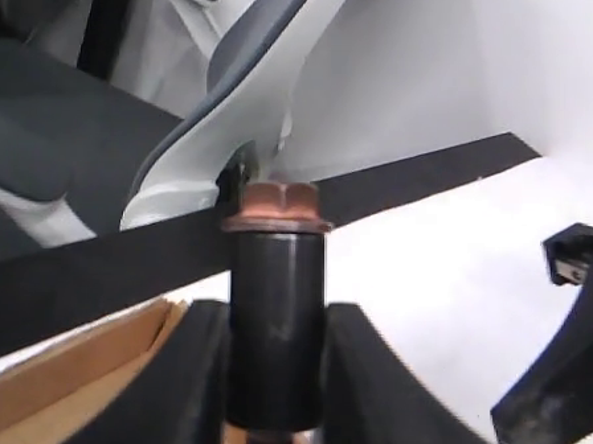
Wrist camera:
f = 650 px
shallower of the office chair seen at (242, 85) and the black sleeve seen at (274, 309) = the black sleeve
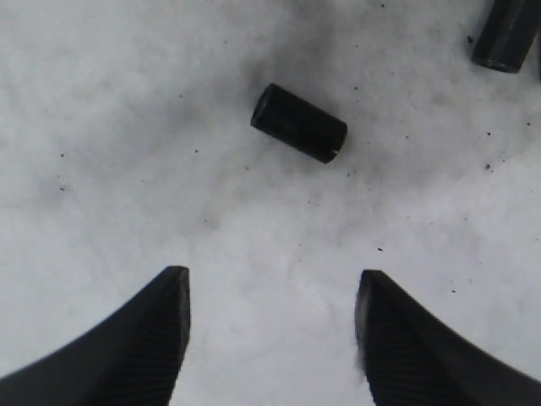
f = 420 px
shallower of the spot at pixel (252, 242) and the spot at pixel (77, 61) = the spot at pixel (77, 61)
